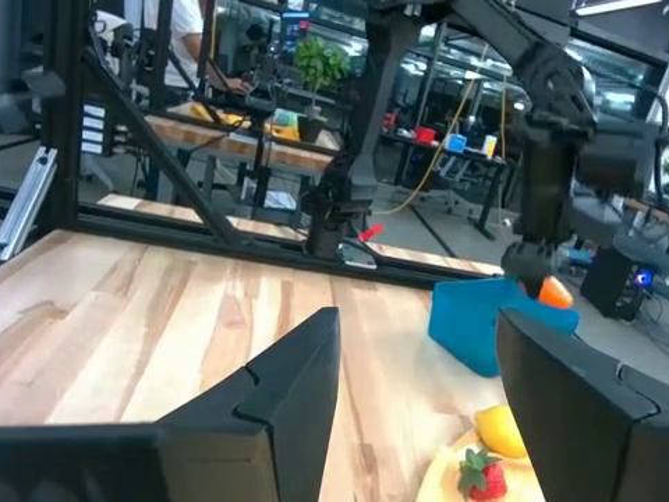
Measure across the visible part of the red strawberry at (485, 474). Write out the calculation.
Physical size ≈ 3.0 cm
Opposite edges: (462, 474), (502, 474)
Size in pixels = 502 - 462 = 40 px
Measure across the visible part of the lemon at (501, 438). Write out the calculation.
Physical size ≈ 4.3 cm
Opposite edges: (489, 409), (508, 456)
Size in pixels = √((508 - 489)² + (456 - 409)²) = 51 px
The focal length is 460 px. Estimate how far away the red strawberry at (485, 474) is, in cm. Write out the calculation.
Distance from the camera = focal length × physical size / size in pixels = 460 × 3.0 / 40 = 34.5 cm
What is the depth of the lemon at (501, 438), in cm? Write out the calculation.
Distance from the camera = focal length × physical size / size in pixels = 460 × 4.3 / 51 = 38.8 cm
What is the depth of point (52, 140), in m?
0.550
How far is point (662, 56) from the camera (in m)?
4.717
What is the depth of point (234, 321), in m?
0.496
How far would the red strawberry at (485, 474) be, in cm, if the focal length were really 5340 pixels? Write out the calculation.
Distance from the camera = focal length × physical size / size in pixels = 5340 × 3.0 / 40 = 400.5 cm
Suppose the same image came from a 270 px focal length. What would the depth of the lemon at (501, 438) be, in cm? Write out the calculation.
Distance from the camera = focal length × physical size / size in pixels = 270 × 4.3 / 51 = 22.8 cm
